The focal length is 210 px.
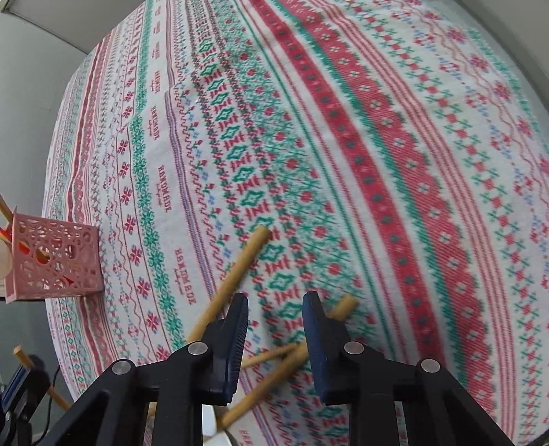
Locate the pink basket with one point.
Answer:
(51,264)

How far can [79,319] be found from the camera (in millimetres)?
211

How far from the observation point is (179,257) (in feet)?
0.491

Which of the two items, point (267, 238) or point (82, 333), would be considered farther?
point (82, 333)

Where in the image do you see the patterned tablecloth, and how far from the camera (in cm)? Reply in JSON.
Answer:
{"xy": [377, 137], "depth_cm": 10.9}

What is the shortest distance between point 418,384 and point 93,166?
335 millimetres

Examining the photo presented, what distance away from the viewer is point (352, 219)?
11.1cm

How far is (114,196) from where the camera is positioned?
0.191 meters

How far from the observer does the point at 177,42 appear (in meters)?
0.196

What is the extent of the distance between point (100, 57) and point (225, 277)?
573mm

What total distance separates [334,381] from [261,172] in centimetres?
10.9

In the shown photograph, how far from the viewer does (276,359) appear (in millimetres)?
119

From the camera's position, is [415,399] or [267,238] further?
[267,238]

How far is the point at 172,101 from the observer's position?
0.174m

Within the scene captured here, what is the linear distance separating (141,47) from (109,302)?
1.126 feet

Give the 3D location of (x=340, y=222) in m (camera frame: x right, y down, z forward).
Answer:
(0.033, -0.003, 0.114)

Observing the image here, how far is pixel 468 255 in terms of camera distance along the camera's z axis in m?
0.087

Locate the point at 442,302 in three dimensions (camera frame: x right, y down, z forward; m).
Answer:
(0.081, 0.035, 0.090)

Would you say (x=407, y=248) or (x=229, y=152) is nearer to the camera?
(x=407, y=248)
